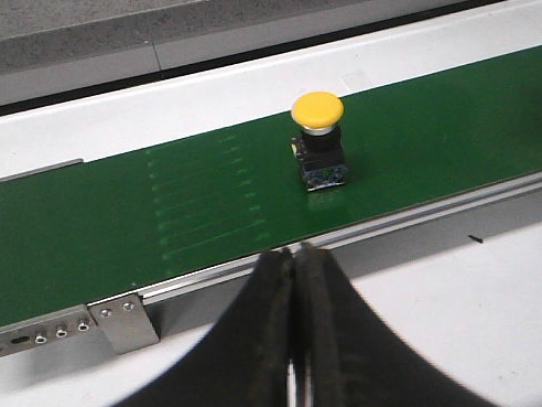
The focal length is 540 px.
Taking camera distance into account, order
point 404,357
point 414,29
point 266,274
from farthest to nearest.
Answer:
point 414,29, point 266,274, point 404,357

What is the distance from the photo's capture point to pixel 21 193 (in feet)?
1.54

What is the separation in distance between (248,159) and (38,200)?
177mm

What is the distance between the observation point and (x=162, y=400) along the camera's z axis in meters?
0.07

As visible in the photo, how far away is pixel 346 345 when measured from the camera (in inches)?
3.15

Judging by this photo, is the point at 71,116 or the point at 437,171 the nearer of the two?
the point at 437,171

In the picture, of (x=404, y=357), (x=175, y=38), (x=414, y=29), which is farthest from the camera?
(x=414, y=29)

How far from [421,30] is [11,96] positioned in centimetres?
51.9

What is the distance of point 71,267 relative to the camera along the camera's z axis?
41.1 centimetres

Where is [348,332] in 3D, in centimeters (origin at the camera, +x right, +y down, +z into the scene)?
(1.2, 2.0, 8.4)

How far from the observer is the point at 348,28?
0.69 meters

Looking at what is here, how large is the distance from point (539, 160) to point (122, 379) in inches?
14.36

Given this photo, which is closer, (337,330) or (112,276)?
(337,330)

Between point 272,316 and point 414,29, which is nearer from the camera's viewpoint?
point 272,316

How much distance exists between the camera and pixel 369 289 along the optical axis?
1.476 ft

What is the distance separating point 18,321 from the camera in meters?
0.39

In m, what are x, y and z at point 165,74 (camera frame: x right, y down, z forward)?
(-0.134, -0.164, 0.685)

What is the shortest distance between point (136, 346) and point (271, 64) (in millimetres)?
391

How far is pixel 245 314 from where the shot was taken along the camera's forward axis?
9.1 centimetres

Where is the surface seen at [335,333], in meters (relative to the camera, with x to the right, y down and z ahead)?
(0.010, 0.020, 0.084)

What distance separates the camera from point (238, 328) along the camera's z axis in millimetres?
86

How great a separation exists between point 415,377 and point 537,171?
400 millimetres

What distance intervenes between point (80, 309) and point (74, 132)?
0.30 metres
